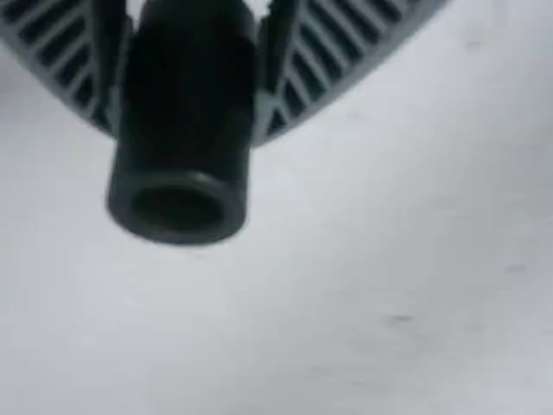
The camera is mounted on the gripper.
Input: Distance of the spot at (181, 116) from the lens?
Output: 3.9 in, roughly.
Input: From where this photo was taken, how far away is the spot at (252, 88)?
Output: Roughly 4.4 in.
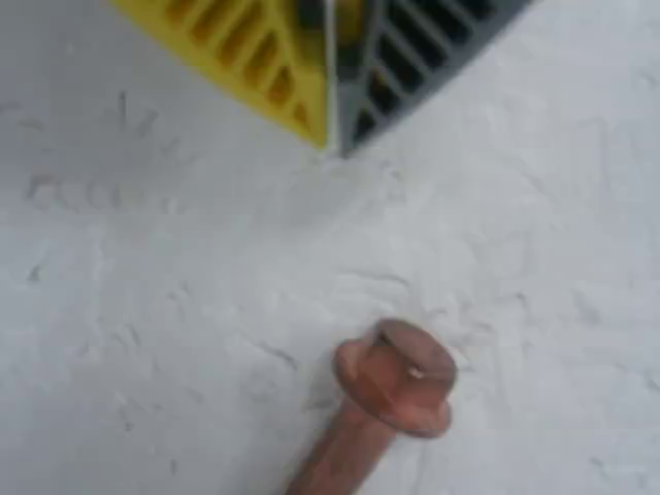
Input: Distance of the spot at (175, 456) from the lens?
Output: 5.8 in, roughly.
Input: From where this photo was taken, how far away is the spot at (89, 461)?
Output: Roughly 5.8 in.
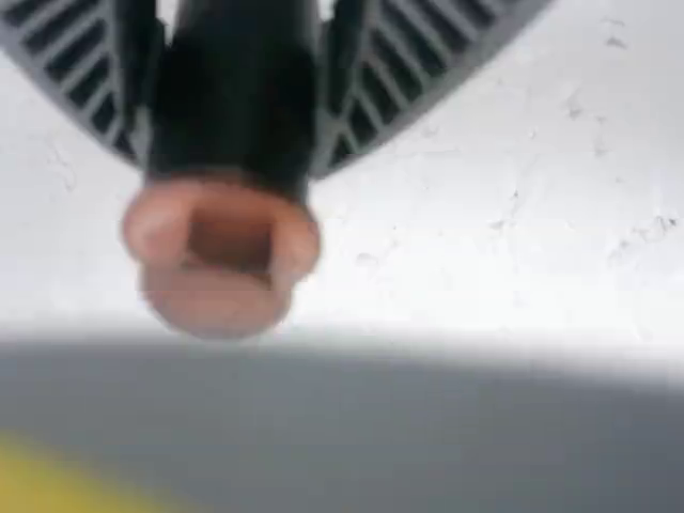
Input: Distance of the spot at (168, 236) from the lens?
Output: 3.7 in, roughly.
